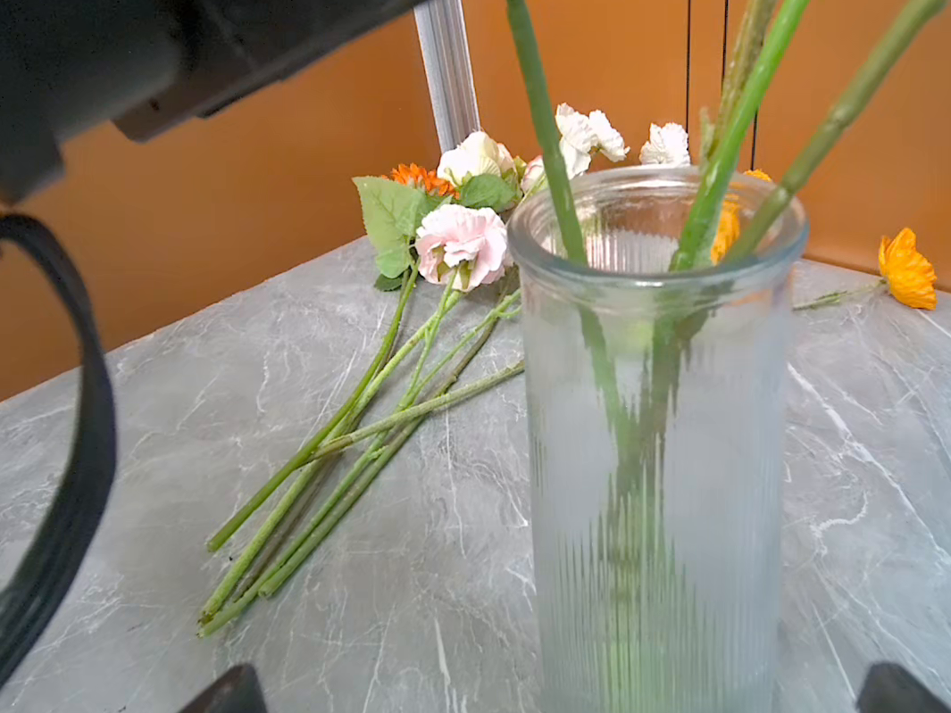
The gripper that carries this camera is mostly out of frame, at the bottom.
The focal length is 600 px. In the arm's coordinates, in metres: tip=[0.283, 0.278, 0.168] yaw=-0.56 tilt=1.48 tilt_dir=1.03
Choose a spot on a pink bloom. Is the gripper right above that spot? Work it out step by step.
Pink bloom: at (460, 236)
Going straight down, the gripper lands: below the image
Offset right in the image ≈ -0.087 m
Offset up in the image ≈ 0.404 m
Image right, in the arm's axes = (cos(yaw), sin(yaw)) = (cos(-0.56), sin(-0.56)) = (0.847, -0.531)
Image up, in the arm's axes = (-sin(yaw), cos(yaw)) = (0.531, 0.847)
Move = offset right × image right + offset up × image up = -0.087 × (0.847, -0.531) + 0.404 × (0.531, 0.847) = (0.141, 0.388) m
New position = tip + move = (0.283, 0.278) + (0.141, 0.388) = (0.424, 0.666) m
Length of the move = √(0.141² + 0.388²) = 0.413 m
Lined up (within 0.02 m)? 0.413 ≥ 0.02, so no
